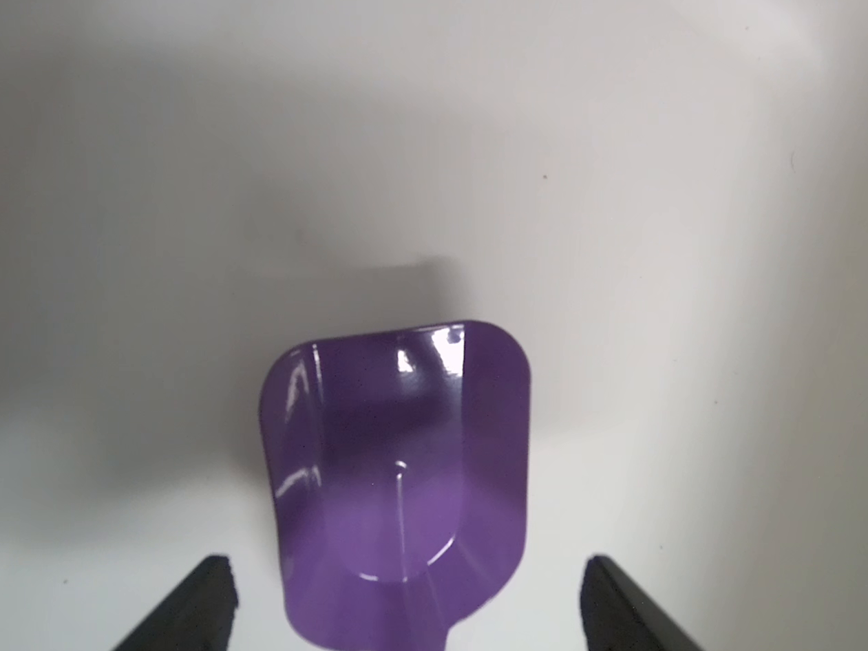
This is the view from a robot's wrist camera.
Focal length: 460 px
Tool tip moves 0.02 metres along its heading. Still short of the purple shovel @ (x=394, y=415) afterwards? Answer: Yes.
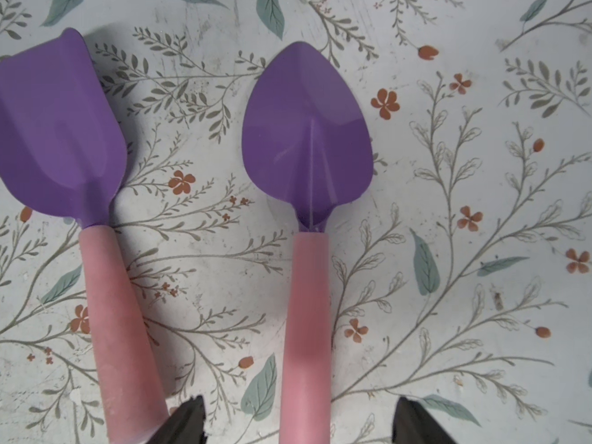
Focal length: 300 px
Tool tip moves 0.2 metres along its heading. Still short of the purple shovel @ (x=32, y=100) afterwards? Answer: No.
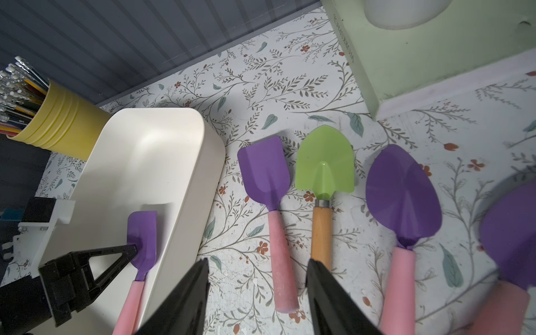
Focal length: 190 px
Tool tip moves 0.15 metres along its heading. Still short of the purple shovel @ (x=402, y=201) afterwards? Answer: No.
